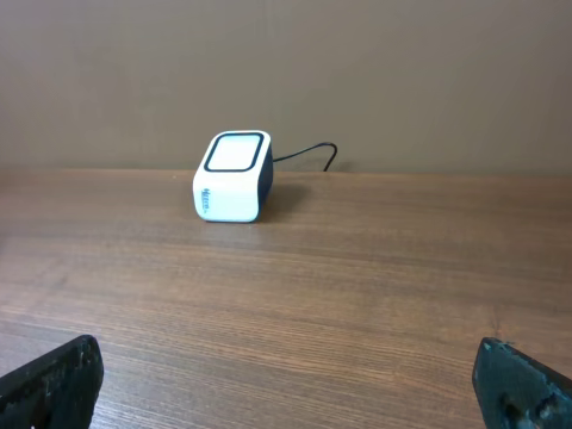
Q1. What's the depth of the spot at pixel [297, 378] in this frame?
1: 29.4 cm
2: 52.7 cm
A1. 1

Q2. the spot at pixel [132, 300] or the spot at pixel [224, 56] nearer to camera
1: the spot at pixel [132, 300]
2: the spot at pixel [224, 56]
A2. 1

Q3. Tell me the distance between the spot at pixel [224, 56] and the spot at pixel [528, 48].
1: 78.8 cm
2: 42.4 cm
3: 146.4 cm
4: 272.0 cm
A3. 2

